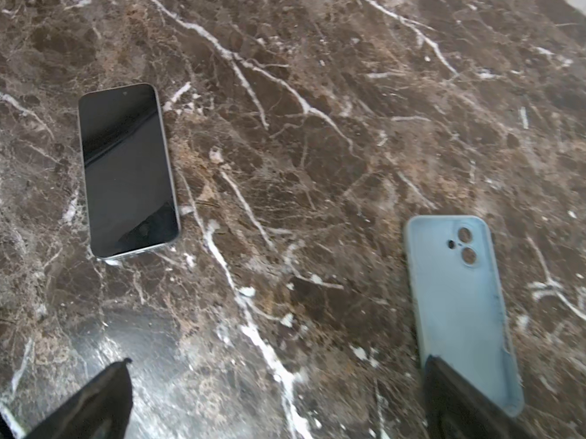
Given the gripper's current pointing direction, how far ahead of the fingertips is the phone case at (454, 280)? 5.5 inches
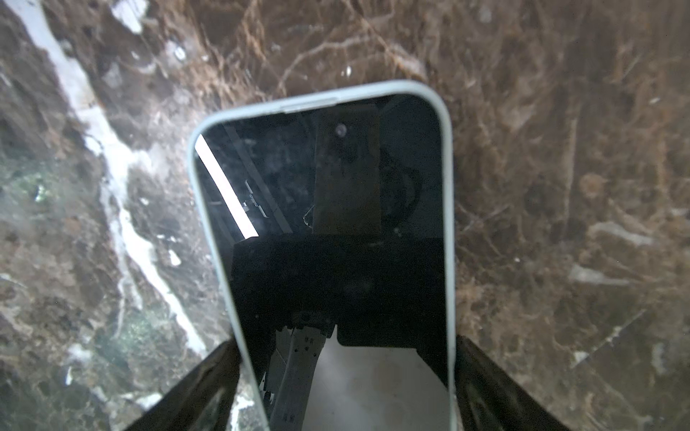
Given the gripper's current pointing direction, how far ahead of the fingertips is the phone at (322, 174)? 0.6 inches
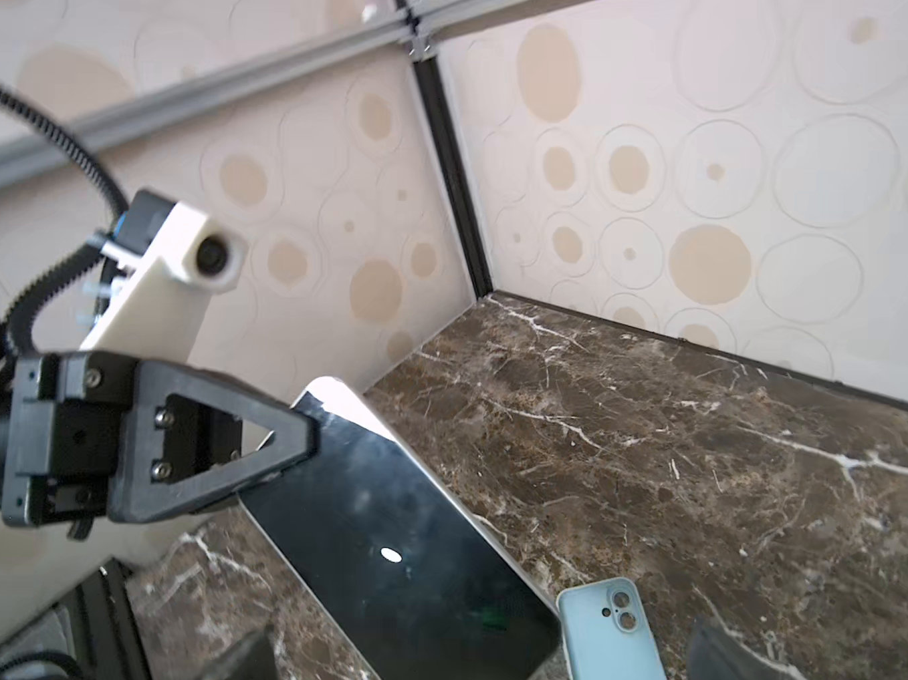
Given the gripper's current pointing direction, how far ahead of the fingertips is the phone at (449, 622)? 2.3 inches
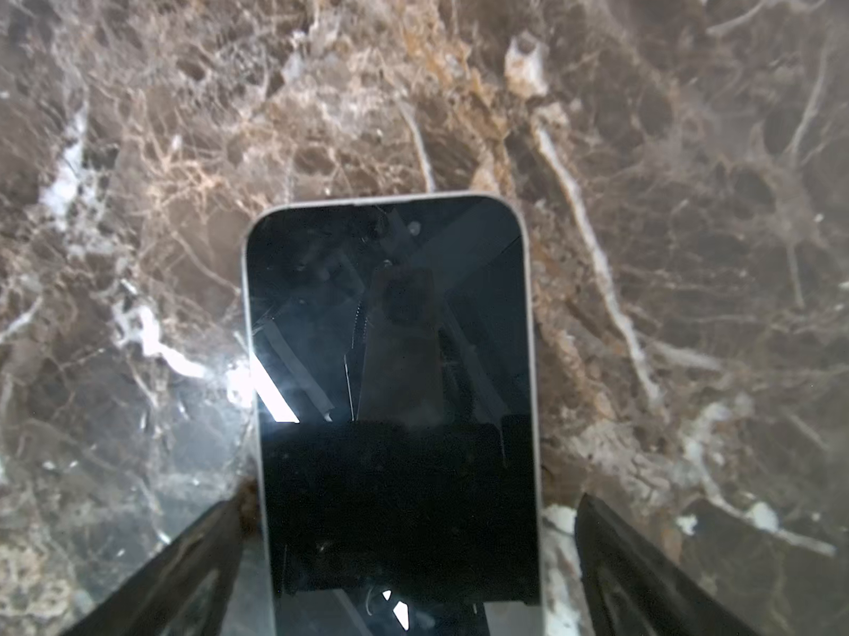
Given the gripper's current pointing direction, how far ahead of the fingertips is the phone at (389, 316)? 1.0 inches
